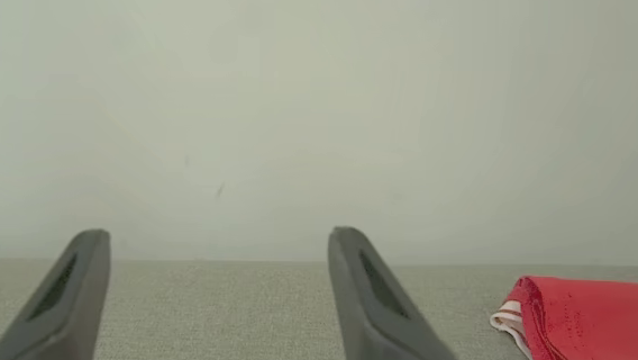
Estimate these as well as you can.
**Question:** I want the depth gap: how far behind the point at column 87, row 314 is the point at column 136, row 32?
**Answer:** The difference in camera distance, the point at column 136, row 32 minus the point at column 87, row 314, is 39.9 centimeters.

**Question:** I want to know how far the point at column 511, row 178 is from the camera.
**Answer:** The point at column 511, row 178 has a depth from the camera of 54.3 centimeters.

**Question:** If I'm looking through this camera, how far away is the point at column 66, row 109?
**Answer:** The camera is separated from the point at column 66, row 109 by 51.2 centimeters.

